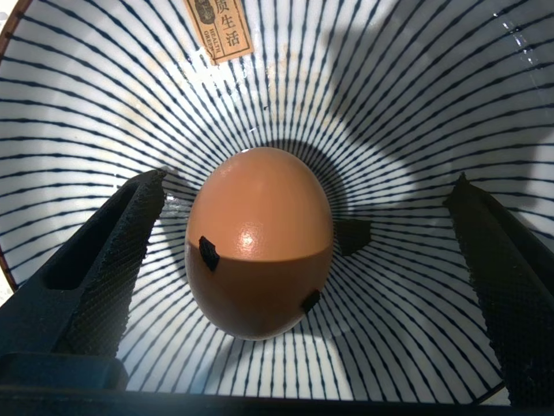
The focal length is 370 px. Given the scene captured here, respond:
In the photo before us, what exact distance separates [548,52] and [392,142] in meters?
0.044

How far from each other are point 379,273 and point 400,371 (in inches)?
1.45

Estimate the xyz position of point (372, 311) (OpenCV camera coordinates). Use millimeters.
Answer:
(36, 39, 141)

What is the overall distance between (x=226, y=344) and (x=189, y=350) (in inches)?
0.58

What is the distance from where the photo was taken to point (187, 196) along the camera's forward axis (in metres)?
0.128

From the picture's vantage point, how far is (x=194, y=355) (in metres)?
0.147

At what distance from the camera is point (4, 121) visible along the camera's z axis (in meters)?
0.101

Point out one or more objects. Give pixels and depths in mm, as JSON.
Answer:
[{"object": "egg", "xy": [259, 242], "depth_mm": 87}]

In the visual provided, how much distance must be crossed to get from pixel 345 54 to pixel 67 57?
78mm

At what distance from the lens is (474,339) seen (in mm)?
124

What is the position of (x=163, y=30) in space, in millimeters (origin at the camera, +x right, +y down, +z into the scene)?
(-32, -50, 103)

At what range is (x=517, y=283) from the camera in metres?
0.085

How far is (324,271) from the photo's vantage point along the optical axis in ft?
0.324

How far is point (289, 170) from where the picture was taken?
0.307ft

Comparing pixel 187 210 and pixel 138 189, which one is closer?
pixel 138 189

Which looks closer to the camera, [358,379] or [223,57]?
[223,57]

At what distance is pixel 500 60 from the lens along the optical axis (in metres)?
0.096

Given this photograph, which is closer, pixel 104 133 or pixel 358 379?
pixel 104 133
